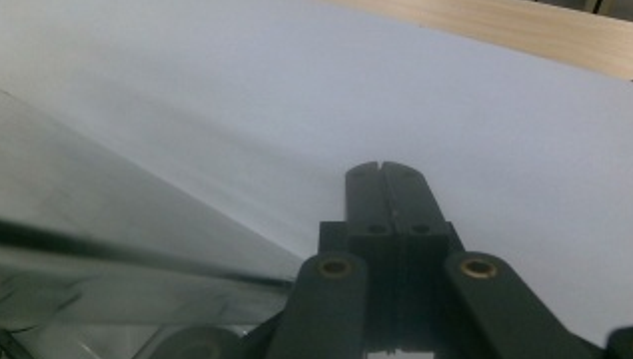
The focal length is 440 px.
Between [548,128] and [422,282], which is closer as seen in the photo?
[422,282]

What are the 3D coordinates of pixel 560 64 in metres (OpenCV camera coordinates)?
(0.145, -0.068, 0.248)

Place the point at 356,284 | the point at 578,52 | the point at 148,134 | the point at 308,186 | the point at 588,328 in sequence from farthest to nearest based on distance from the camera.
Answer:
the point at 578,52
the point at 148,134
the point at 308,186
the point at 588,328
the point at 356,284

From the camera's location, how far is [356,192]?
0.306 feet

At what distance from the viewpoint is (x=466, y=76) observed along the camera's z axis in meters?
0.250

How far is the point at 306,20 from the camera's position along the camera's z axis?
0.308m

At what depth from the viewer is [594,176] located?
194 mm

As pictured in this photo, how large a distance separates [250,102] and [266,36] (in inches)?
2.74

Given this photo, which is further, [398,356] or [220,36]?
[220,36]

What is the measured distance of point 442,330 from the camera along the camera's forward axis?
7.1cm

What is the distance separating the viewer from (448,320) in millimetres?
68

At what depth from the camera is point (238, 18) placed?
32.0 cm

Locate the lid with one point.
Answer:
[68, 232]

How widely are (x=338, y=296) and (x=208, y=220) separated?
0.151 meters

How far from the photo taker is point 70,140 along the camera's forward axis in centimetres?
25.3

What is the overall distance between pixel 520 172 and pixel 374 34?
0.140m

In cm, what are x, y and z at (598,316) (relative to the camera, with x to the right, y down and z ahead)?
(10.4, 5.1, 15.5)

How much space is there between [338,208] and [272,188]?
0.115 feet
